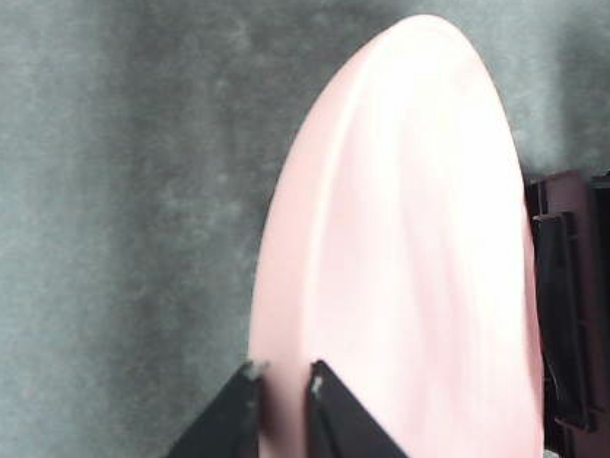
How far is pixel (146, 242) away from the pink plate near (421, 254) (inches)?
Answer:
~4.8 in
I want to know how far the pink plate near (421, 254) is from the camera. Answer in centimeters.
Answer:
I'd say 21.2 cm.
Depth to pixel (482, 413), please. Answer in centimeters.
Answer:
About 23.8 cm.
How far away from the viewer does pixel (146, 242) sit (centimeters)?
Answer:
About 27.5 cm from the camera.
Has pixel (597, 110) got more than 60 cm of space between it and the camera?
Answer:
No.
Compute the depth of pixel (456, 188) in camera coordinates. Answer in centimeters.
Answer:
Depth: 23.1 cm.
